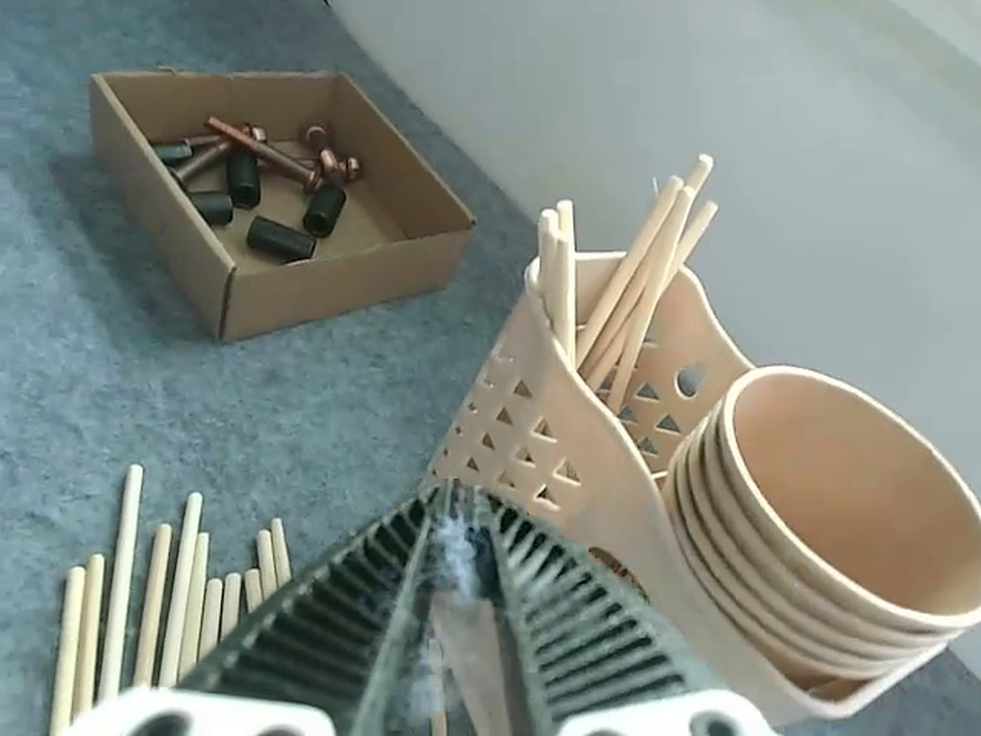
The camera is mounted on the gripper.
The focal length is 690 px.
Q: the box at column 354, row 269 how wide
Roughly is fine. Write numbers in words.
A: sixteen centimetres
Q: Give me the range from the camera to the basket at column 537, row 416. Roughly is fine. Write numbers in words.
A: twenty-one centimetres
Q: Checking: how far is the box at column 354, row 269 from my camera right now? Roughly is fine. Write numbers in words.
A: thirty-six centimetres
